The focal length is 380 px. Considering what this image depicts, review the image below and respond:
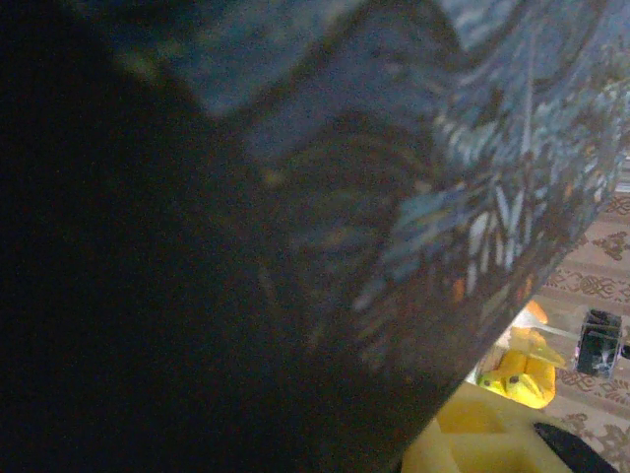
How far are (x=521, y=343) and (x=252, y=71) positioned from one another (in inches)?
16.28

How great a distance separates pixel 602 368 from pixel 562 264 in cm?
33.4

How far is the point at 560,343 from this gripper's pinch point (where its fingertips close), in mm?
343

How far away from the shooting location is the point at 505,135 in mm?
58

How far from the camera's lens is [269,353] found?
45 mm

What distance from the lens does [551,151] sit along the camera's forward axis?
0.221 feet

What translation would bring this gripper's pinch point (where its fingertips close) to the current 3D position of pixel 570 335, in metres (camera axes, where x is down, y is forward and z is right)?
(0.055, 0.251, 0.227)

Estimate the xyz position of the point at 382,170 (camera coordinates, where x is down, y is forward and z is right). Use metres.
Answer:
(-0.008, 0.047, 0.008)

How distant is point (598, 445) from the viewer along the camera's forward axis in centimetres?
51.8

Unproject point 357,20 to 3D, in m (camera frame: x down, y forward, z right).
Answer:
(-0.023, 0.040, 0.004)

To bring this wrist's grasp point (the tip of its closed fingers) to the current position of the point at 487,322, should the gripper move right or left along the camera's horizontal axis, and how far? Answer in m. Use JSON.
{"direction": "right", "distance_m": 0.028}

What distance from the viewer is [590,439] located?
0.524m

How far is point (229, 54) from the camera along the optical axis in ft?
0.114

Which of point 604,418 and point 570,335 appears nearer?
point 570,335

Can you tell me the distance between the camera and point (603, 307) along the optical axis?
57.1cm

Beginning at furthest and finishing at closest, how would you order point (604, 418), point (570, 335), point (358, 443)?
point (604, 418)
point (570, 335)
point (358, 443)

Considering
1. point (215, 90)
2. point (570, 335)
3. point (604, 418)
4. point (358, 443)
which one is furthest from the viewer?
point (604, 418)

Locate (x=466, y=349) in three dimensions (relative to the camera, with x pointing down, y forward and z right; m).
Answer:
(0.019, 0.066, 0.026)

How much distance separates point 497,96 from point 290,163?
0.034 metres

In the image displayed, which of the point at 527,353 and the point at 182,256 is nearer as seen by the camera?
the point at 182,256

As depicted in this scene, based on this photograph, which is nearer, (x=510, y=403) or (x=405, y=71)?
(x=405, y=71)

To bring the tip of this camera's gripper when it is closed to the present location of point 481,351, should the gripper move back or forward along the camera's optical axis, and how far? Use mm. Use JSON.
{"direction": "back", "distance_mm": 24}

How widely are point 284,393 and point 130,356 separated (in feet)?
0.061

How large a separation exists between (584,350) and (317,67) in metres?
0.399

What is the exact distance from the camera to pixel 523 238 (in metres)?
0.068

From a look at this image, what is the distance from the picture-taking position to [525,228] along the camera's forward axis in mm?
68
